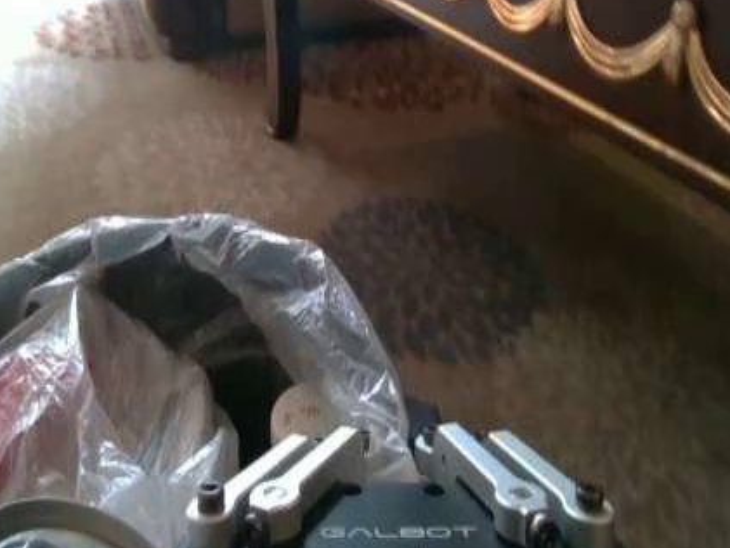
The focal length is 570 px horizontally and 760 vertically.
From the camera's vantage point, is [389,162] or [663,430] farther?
[389,162]

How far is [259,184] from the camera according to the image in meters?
1.024

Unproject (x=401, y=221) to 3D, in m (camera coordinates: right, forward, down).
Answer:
(0.062, 0.968, -0.069)

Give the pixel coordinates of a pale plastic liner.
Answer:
(231,285)

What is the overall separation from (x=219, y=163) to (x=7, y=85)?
0.644 m

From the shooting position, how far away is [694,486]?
24.13 inches

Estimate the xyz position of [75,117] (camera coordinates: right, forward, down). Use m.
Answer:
(-0.633, 1.199, -0.257)

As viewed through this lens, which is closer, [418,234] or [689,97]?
[689,97]

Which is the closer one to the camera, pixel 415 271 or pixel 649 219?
pixel 415 271

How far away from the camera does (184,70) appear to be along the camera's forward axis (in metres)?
1.440

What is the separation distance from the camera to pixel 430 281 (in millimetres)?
845

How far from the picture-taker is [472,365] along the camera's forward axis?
2.372 ft

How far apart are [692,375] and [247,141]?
2.774ft

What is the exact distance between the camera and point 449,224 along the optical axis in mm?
971

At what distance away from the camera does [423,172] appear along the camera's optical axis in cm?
110.3

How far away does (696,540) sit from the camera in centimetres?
56.7

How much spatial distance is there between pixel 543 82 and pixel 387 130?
2.477 feet

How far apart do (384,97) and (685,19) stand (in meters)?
1.043
